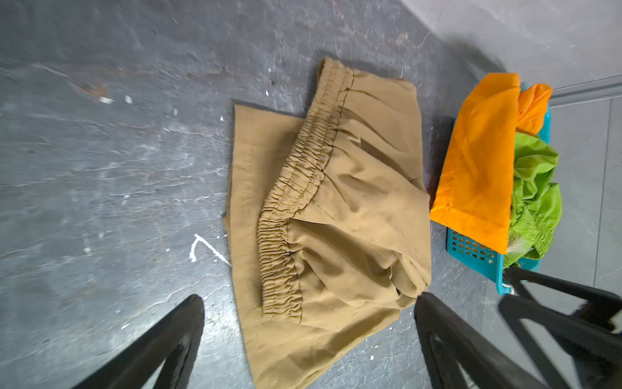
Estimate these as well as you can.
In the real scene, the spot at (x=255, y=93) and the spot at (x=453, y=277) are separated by 55.6 centimeters, point to point.
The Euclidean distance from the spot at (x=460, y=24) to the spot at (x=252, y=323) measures 57.9 centimeters.
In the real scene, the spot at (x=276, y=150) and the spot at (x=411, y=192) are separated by 18.0 centimeters, point to point.
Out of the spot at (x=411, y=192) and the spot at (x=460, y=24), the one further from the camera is the spot at (x=460, y=24).
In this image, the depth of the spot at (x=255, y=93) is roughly 23.7 centimeters.
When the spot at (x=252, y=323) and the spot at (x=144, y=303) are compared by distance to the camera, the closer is the spot at (x=144, y=303).
